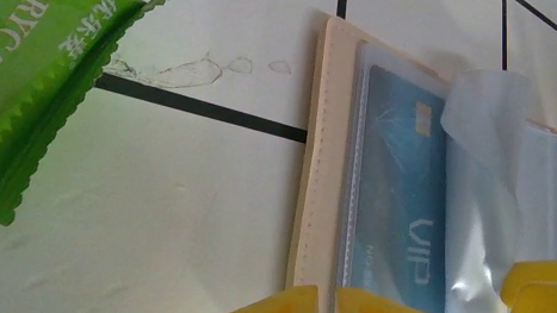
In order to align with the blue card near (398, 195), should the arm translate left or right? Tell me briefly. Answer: Pretty sure it's right.
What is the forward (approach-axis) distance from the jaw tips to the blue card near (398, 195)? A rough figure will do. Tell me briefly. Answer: 6 cm forward.
